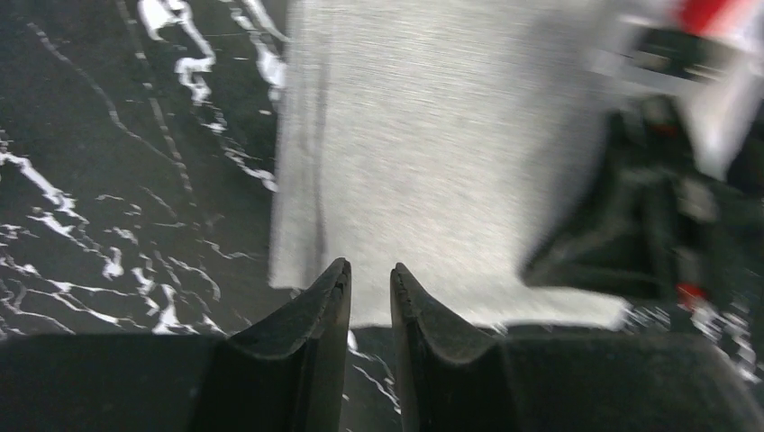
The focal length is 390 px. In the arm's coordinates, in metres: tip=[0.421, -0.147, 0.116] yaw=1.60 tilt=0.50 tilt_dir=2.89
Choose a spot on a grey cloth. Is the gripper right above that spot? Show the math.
Grey cloth: at (441, 173)
Spot straight below the gripper: (348, 189)
Error right in the image ≈ 0.056 m
Error up in the image ≈ 0.008 m
Image right, in the arm's axes = (cos(yaw), sin(yaw)) = (cos(1.60), sin(1.60)) = (-0.029, 1.000)
Image up, in the arm's axes = (-sin(yaw), cos(yaw)) = (-1.000, -0.029)
Move = error right × image right + error up × image up = 0.056 × (-0.029, 1.000) + 0.008 × (-1.000, -0.029) = (-0.010, 0.056) m
New position = tip + move = (0.421, -0.147) + (-0.010, 0.056) = (0.411, -0.091) m
Length of the move = √((-0.010)² + 0.056²) = 0.057 m
Lined up (within 0.02 m)? 0.057 ≥ 0.02, so no
